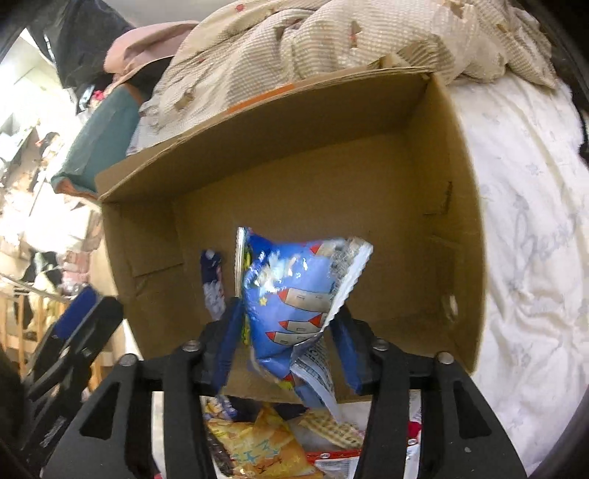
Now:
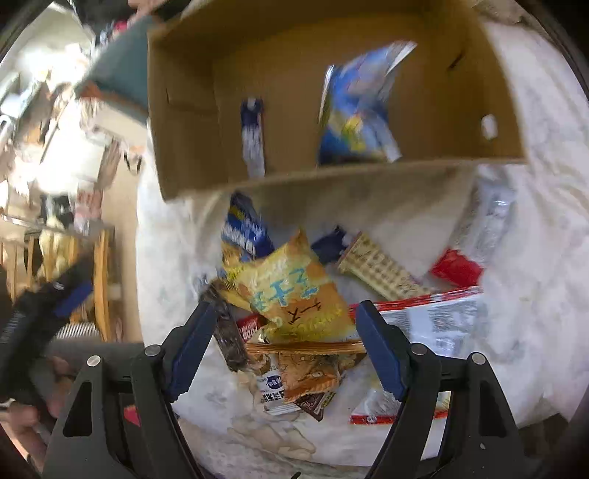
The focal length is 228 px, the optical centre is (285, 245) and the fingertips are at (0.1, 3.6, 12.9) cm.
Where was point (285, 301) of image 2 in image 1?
[255, 462]
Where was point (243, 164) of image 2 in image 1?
[210, 317]
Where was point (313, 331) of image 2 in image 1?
[277, 475]
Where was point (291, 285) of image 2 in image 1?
[258, 453]
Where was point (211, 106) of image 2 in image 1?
[175, 254]
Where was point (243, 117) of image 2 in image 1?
[203, 273]
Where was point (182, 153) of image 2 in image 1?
[155, 320]
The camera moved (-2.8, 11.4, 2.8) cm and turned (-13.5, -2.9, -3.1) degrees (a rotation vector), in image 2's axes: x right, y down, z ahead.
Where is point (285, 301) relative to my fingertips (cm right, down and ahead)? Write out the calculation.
Match in image 1: (255, 462)
Lens distortion: too large to triangulate
Depth ≈ 13.8 cm
Right of the camera = (x - centre x) · depth / focal length = (285 - 285) · 13.8 / 228 = 0.0 cm
Down from the camera = (y - centre y) · depth / focal length = (301 - 245) · 13.8 / 228 = 3.4 cm
From the fingertips = (right, down, depth) - fingertips = (0.0, 3.4, 13.8) - (0.1, 3.6, 12.9) = (-0.1, -0.2, 0.9) cm
Between the fingers? maybe
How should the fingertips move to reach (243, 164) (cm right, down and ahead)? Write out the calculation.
Match in image 1: (210, 317)
Lens distortion: too large to triangulate
Depth ≈ 23.8 cm
Right of the camera ≈ -4.6 cm
Down from the camera ≈ -8.9 cm
From the fingertips = (right, down, depth) - fingertips = (-4.6, -8.9, 23.8) - (0.1, 3.6, 12.9) = (-4.7, -12.5, 10.9) cm
Between the fingers? no
